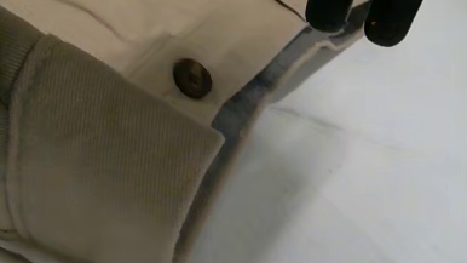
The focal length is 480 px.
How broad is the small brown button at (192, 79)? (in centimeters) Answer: about 2.1 centimeters
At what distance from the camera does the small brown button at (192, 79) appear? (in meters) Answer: about 0.209 meters
